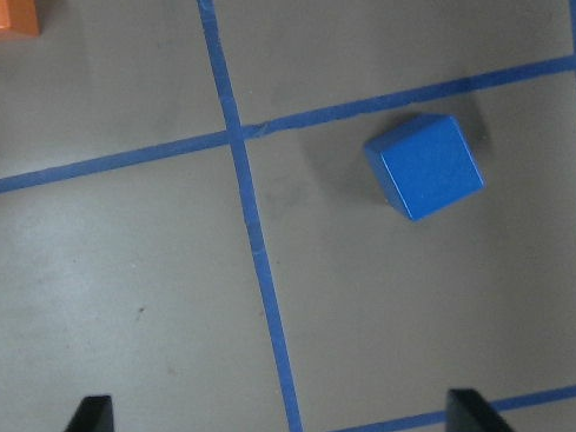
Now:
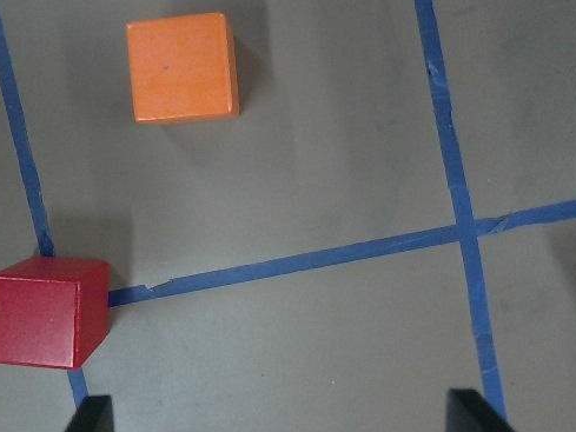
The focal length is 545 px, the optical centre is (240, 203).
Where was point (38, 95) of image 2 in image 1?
out of view
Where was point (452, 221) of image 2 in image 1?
[223, 127]
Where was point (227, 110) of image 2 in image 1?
[6, 25]
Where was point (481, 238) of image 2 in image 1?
[247, 141]
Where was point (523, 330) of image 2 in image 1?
[284, 217]
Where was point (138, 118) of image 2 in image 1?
out of view
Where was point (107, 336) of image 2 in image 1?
out of view
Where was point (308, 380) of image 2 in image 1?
[112, 264]
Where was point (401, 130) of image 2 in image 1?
[177, 48]
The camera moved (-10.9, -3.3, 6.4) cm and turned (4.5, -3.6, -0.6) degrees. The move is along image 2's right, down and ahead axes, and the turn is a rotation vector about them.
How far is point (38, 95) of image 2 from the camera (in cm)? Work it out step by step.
Match in image 1: out of view, so can't triangulate
Estimated depth ≈ 32.4 cm
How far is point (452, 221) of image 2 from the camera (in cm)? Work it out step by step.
Match in image 1: (223, 127)
Lens distortion: small
Corrected for the turn = (223, 127) rotated by (-4.5, 3.6, 0.6) degrees = (258, 170)
Disparity in x = 258 - 452 = -194 px
Pixels from centre = 258 - 240 = 18 px
Depth = (focal length × move right - pixels from centre × move ahead) / disparity = (545 × (-10.9) - 18 × 6.4) / (-194) = (-5940.5 - 115.2) / (-194) = -6055.7 / (-194) = 31.2 cm
